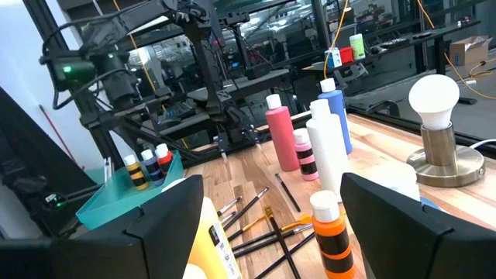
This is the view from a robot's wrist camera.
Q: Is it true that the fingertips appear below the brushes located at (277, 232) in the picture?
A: no
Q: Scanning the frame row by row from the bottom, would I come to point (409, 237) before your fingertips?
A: yes
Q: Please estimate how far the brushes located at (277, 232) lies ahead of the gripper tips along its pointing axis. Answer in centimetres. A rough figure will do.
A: 20 centimeters
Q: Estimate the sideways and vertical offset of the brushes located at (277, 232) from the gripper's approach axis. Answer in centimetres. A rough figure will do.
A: right by 2 centimeters and down by 20 centimeters
